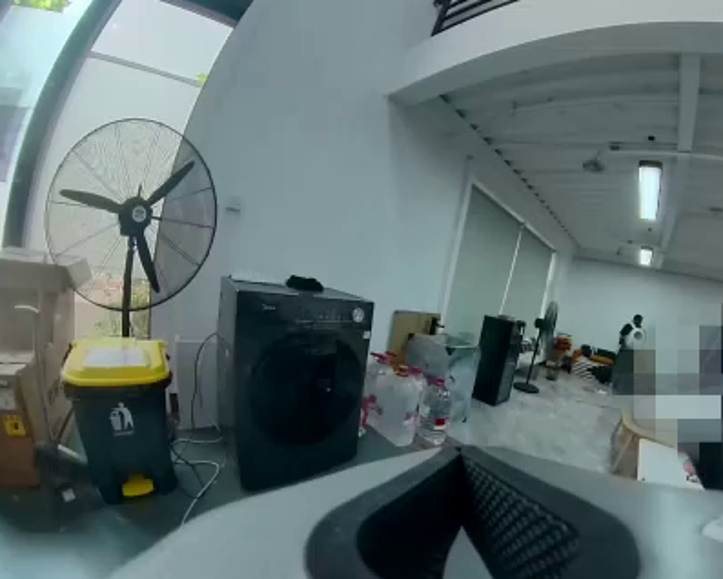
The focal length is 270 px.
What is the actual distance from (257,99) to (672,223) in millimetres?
4257

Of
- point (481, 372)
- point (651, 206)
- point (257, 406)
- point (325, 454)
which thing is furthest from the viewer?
point (481, 372)

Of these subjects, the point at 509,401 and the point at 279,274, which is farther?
the point at 509,401

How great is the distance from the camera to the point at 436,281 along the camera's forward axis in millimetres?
2659

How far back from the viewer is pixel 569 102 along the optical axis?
149.7 cm

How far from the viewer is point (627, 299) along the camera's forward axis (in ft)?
12.410

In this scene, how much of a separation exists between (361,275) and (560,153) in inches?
91.99

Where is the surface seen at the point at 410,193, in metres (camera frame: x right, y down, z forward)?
(0.390, -0.826, 2.303)

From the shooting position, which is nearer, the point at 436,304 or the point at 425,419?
the point at 425,419

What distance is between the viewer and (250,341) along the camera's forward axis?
3.290ft

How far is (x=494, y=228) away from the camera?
3.377 metres

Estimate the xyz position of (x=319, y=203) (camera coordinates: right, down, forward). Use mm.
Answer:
(-294, -579, 1902)

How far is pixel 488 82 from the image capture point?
1.761 metres

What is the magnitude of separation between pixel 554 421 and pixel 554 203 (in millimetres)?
3103

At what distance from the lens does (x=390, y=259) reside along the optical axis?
7.557 feet

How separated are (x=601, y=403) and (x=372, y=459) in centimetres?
390.0

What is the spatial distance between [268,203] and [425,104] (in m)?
1.545

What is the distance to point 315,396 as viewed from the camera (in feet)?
3.852

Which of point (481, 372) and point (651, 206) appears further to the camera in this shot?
point (481, 372)

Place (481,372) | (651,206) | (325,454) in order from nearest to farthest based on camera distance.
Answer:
(325,454) → (651,206) → (481,372)

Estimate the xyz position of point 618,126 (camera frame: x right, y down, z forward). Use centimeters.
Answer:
(190.5, -141.8, 141.5)

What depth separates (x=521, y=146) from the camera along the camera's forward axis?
2.343 m

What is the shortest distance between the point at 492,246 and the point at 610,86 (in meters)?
2.435
